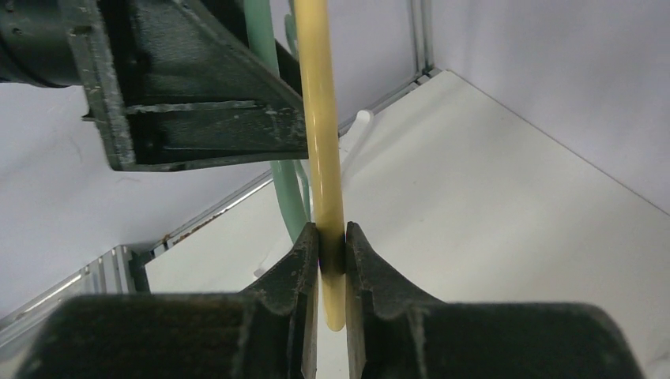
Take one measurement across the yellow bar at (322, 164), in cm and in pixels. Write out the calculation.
Physical span ~ 1.0 cm
Opposite edges: (311, 165), (339, 163)
Span in pixels = sqrt((339 - 311)**2 + (165 - 163)**2) = 28 px
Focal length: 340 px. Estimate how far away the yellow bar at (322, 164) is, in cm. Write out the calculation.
Depth = focal length * physical span / span in pixels = 340 * 1.0 / 28 = 12.1 cm
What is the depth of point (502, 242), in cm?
48.1
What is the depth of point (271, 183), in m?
0.653
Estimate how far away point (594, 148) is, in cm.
48.3
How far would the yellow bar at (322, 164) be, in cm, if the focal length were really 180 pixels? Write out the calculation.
Depth = focal length * physical span / span in pixels = 180 * 1.0 / 28 = 6.4 cm
